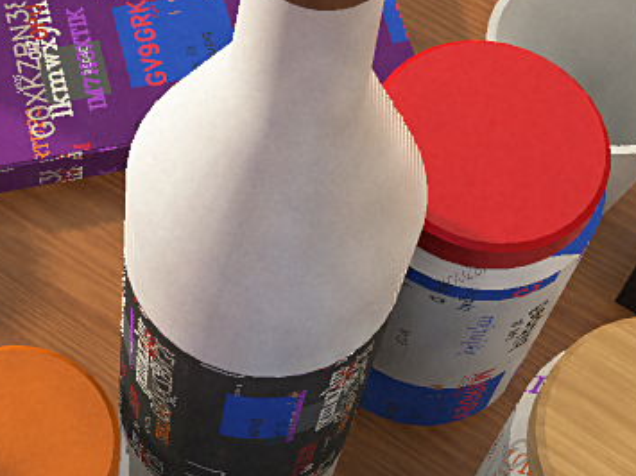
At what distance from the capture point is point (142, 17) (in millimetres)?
649

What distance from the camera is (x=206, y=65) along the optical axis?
0.404 metres

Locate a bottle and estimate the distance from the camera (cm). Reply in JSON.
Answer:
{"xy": [271, 215], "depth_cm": 39.4}

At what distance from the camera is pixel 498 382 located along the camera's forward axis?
0.584 m

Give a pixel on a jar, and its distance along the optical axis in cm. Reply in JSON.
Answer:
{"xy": [486, 222], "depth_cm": 48.9}

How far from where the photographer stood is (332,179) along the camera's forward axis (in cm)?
39.0

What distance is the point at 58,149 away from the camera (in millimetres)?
619

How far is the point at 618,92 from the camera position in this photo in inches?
25.47
